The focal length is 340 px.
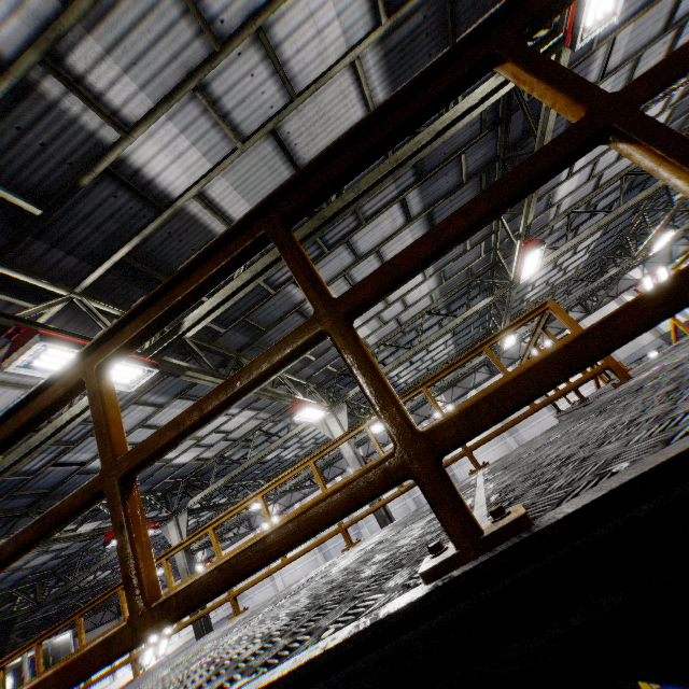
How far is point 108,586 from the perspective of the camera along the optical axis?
2252cm

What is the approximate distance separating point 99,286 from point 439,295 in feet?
31.8

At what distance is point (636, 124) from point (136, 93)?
4692 mm

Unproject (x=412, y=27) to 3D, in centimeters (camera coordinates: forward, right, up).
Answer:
(460, 91, 423)

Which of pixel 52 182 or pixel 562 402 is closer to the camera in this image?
pixel 52 182

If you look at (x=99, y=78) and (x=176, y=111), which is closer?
(x=99, y=78)

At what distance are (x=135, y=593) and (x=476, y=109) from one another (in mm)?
5916

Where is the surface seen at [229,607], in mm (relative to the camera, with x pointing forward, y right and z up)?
(26141, -8700, -19973)

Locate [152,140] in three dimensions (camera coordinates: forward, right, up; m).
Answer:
(4.18, -2.33, 2.48)

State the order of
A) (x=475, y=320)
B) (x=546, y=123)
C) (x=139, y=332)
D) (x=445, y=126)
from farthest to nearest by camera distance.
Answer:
(x=475, y=320) > (x=546, y=123) > (x=445, y=126) > (x=139, y=332)

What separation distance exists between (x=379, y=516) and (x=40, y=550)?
1245cm

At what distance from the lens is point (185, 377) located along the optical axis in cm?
637

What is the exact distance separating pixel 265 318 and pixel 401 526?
19.7 ft

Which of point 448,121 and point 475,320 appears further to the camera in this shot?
point 475,320

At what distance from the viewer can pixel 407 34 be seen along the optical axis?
4.64 metres

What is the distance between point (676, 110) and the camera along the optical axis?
9.72 m

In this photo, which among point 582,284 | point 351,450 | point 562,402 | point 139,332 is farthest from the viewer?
point 562,402

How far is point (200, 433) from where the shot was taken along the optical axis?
1137cm

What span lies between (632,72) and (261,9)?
8.33 meters

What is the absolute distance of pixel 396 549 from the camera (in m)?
1.79

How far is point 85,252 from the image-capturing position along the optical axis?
15.9ft

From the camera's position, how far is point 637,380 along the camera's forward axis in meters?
3.22

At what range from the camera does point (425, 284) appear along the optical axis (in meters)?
10.7
